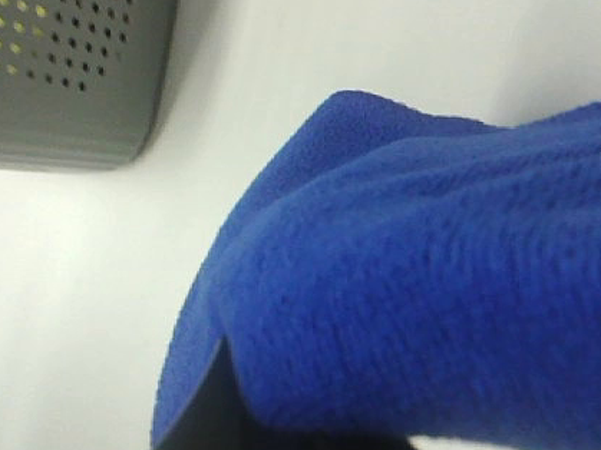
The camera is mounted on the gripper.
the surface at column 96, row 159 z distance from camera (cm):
39.6
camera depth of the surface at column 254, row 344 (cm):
9.3
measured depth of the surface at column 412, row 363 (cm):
8.3
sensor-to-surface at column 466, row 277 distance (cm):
8.0
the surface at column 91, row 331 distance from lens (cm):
45.1
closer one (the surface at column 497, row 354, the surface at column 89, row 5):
surface at column 497, row 354
